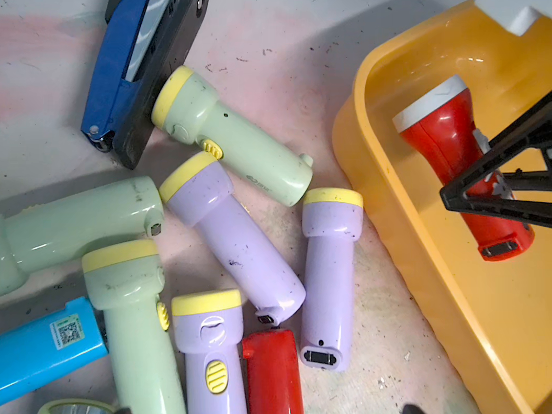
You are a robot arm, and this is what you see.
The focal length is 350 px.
| the lilac flashlight at x=331, y=205 lateral position vs fingertips | 5 cm to the right. |
| remaining fingertip advance to the lilac flashlight at x=331, y=205 | 17 cm. |
| TCP to the red flashlight at x=436, y=125 along tool axis | 17 cm. |
| Image vertical correction to aim the fingers at the red flashlight at x=436, y=125 | Up. |
